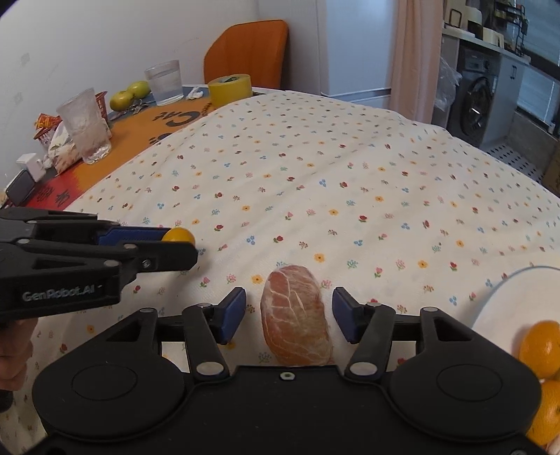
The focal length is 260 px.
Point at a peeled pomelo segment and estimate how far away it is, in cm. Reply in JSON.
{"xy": [295, 314], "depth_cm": 12.0}
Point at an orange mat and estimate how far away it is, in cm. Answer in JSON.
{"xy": [153, 125], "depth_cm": 42.4}
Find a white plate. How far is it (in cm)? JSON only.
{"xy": [508, 289], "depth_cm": 11.4}
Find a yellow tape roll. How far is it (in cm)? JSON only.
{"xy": [229, 89], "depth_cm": 39.9}
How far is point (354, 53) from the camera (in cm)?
75.1
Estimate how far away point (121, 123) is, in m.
0.48
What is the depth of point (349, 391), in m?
0.05
